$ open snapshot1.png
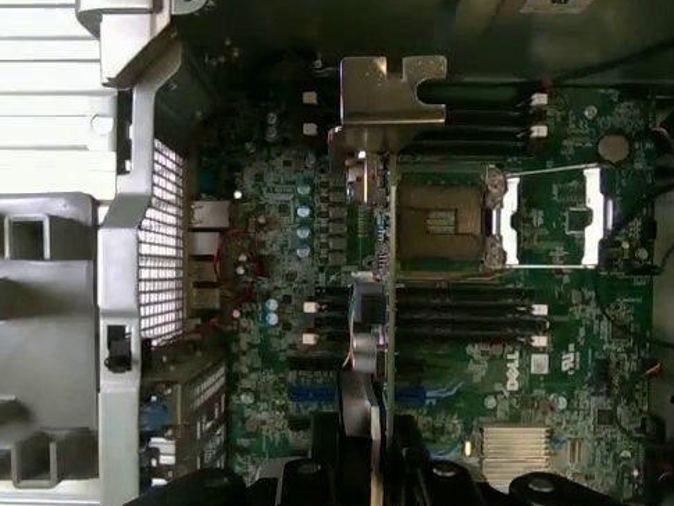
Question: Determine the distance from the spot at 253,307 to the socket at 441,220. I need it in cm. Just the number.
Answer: 13.8

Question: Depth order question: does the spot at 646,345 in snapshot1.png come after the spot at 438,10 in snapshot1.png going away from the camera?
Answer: Yes

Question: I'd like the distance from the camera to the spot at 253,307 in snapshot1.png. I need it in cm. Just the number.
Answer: 36.8

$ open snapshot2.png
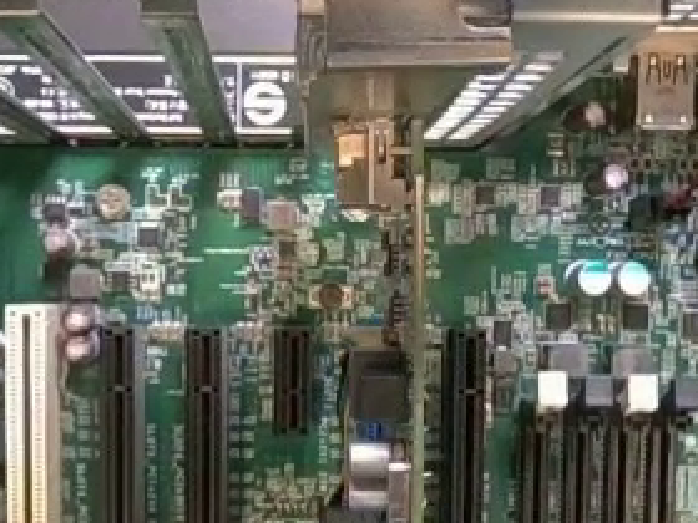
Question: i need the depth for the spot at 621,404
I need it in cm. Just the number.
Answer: 22.8

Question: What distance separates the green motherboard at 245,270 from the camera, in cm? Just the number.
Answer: 23.7

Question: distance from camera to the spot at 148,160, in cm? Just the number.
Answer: 23.7

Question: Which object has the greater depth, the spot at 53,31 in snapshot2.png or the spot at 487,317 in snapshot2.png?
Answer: spot at 487,317 in snapshot2.png

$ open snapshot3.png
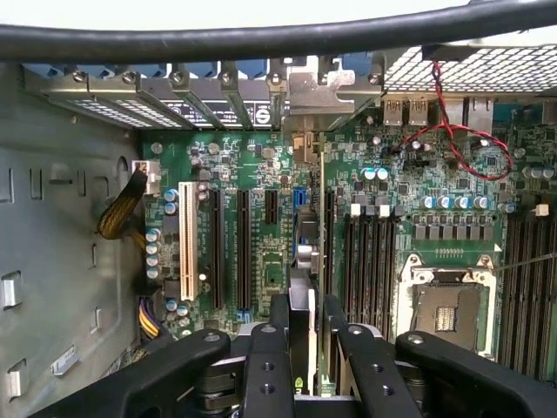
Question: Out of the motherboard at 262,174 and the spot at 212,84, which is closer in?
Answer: spot at 212,84

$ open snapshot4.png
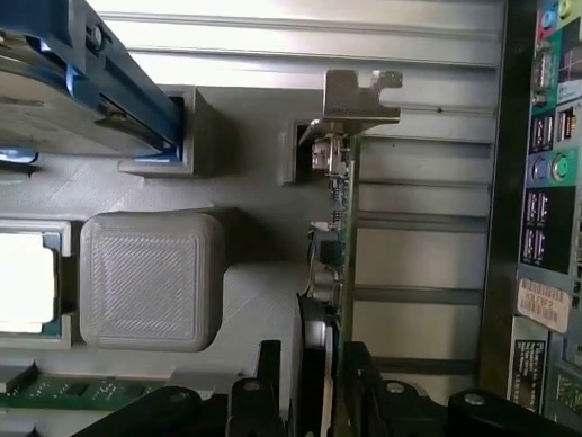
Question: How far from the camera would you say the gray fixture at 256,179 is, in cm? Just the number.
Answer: 22.8

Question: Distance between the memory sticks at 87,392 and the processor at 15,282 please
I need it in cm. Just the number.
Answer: 6.6

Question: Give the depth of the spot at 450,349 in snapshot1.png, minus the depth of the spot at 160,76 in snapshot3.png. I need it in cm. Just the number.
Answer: 22.7

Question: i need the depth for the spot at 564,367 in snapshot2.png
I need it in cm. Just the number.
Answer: 23.6

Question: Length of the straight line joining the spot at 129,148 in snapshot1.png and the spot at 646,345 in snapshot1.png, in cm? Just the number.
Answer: 33.9

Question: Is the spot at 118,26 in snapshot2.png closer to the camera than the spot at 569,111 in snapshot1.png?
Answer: Yes

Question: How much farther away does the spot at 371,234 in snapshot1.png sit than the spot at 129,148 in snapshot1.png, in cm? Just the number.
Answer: 12.7

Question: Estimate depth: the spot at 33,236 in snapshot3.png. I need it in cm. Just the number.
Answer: 15.0

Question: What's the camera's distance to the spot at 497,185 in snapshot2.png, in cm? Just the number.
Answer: 24.2

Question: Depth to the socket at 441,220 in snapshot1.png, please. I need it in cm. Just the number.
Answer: 36.7

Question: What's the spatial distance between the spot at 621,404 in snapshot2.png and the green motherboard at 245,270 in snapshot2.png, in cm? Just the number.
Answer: 9.4

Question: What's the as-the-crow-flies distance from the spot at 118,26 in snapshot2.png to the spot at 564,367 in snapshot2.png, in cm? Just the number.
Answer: 14.1

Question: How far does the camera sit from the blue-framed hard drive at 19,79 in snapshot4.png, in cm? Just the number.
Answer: 9.6

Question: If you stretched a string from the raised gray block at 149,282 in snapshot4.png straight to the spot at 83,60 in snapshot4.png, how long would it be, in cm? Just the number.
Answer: 5.1

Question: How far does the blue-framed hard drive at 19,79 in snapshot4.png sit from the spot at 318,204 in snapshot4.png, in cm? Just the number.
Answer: 15.5

